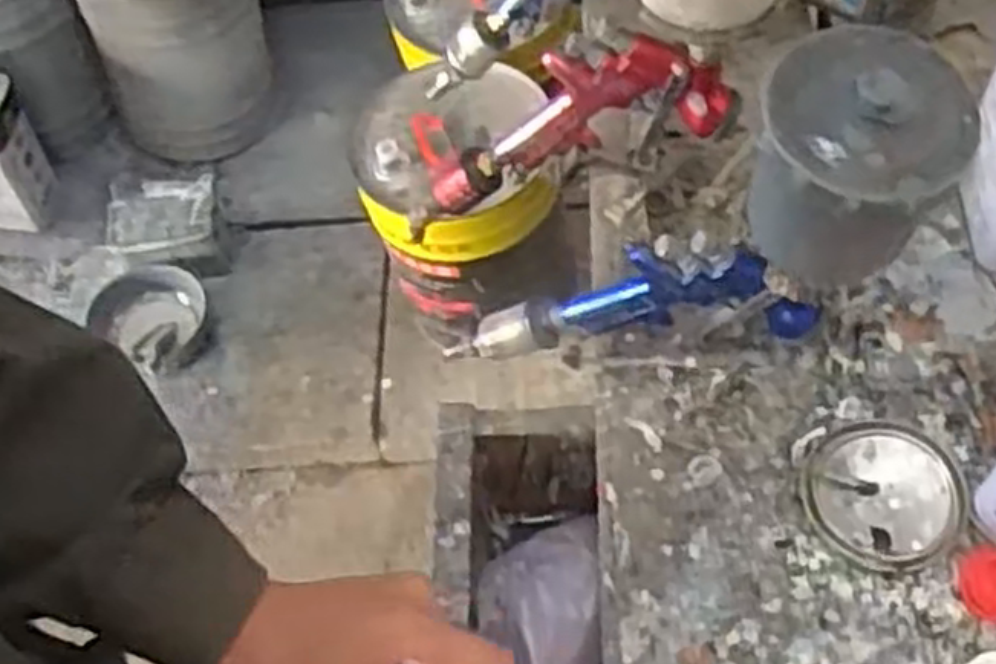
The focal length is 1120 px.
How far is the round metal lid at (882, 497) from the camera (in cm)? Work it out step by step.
Endpoints: (798, 494), (967, 494)
True span ≈ 10.3 cm
Span in the image = 967 - 798 = 169 px
Distance from the camera = focal length × true span / span in the image = 1120 × 10.3 / 169 = 68.3 cm
